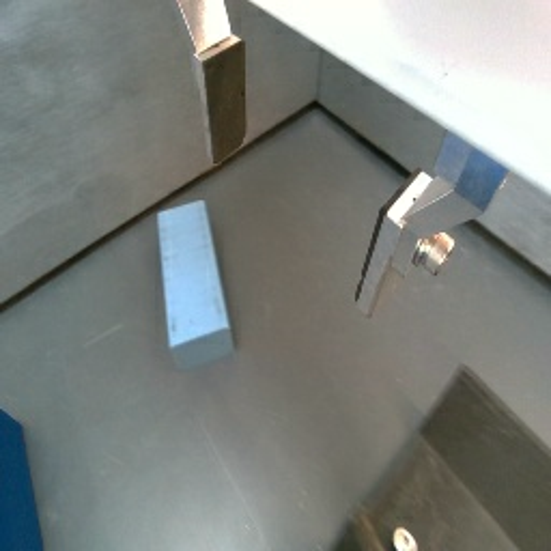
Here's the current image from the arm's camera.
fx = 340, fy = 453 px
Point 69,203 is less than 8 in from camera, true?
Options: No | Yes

No

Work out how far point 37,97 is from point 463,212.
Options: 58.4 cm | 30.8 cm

30.8 cm

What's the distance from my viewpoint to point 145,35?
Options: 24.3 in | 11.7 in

11.7 in

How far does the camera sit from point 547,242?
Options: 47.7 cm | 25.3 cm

25.3 cm

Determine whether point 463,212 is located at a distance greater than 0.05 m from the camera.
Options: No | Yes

Yes

